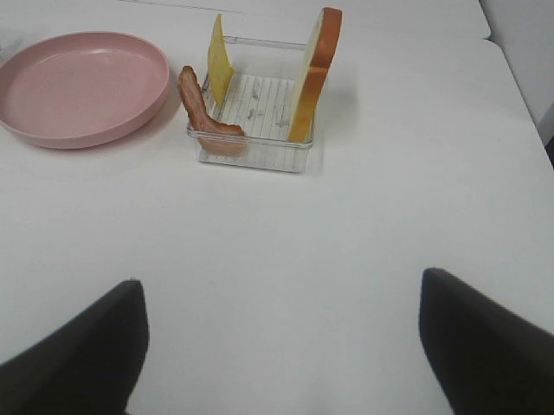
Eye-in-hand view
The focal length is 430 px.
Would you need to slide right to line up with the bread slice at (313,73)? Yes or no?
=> Yes.
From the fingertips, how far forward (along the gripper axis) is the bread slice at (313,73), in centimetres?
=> ~34 cm.
